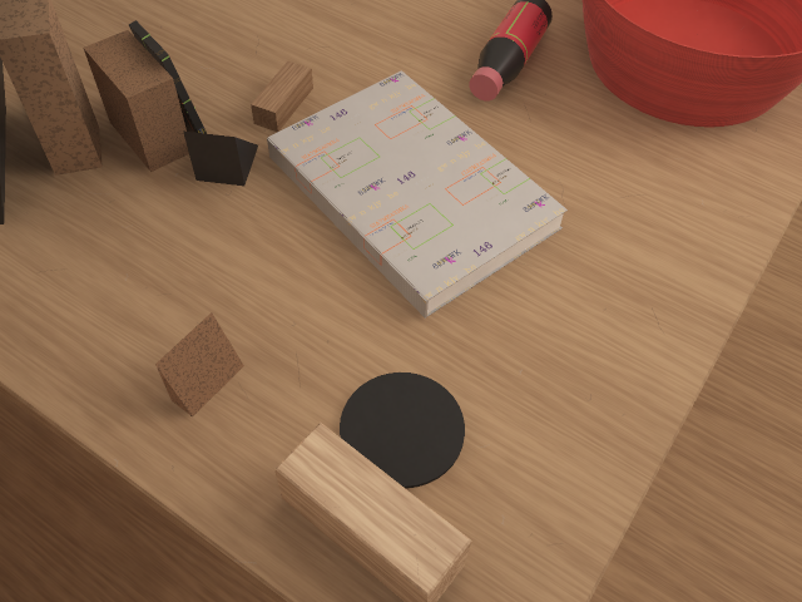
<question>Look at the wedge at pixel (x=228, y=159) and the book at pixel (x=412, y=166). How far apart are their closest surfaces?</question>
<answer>~1.4 centimeters</answer>
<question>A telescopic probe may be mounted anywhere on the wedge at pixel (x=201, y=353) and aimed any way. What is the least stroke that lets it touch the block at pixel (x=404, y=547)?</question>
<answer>~9.4 centimeters</answer>
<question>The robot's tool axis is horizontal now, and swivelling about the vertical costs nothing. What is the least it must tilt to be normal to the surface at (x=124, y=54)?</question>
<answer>~90 degrees</answer>
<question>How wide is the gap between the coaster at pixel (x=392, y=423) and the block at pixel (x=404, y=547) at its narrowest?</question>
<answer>~0.5 centimeters</answer>
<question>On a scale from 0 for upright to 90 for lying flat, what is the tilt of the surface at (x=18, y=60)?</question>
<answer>~0 degrees</answer>
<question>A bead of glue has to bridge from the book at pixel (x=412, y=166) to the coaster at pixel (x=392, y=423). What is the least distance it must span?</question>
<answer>~5.4 centimeters</answer>
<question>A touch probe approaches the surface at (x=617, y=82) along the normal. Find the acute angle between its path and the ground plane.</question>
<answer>~20 degrees</answer>
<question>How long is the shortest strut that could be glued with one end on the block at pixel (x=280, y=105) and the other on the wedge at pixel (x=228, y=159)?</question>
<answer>~2.3 centimeters</answer>
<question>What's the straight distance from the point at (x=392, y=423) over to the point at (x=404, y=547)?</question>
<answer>~11.8 centimeters</answer>
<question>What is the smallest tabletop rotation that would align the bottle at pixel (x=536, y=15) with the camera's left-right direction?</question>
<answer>~64 degrees</answer>
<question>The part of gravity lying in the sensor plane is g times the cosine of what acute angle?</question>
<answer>~55 degrees</answer>
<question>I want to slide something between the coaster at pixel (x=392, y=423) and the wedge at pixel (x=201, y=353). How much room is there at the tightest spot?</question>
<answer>~8.7 centimeters</answer>
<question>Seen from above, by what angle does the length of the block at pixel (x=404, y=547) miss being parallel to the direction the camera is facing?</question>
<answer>~53 degrees</answer>
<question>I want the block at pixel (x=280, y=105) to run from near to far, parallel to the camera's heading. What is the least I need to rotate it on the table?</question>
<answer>~23 degrees</answer>
